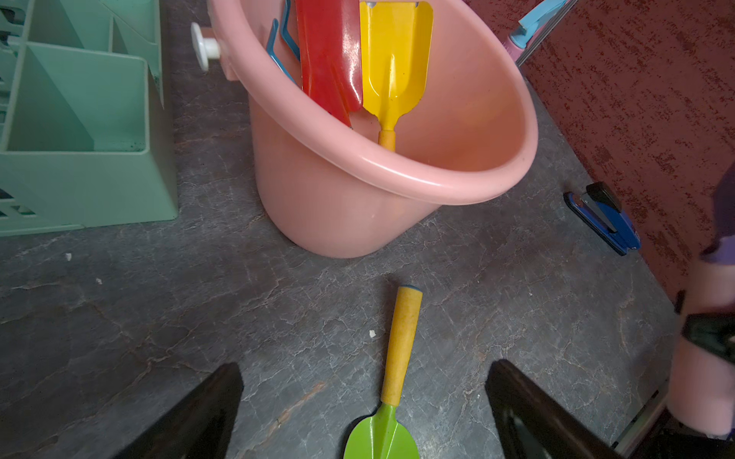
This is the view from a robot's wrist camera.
Gripper direction (vertical, image) to get away from the yellow shovel seen at x=396, y=24: down.
Toward the red shovel seen at x=327, y=20, the bucket seen at x=345, y=193 must move in the image in this vertical direction: up.
Pushing the yellow shovel seen at x=396, y=24 to the bucket seen at x=345, y=193 moves it, in depth from the camera, closer
Measured along the camera's axes, the move that sends the green trowel seen at x=381, y=438 to where the yellow shovel seen at x=396, y=24 is comes to 14 millimetres right, 343 millimetres up and 5 millimetres forward.
In the camera's frame, moving the yellow handle seen at x=409, y=293 to where the red shovel seen at x=327, y=20 is takes 74 millimetres left, 215 millimetres up and 54 millimetres back.
Increasing the gripper's distance from the bucket seen at x=345, y=193 requires a lateral move to the right.
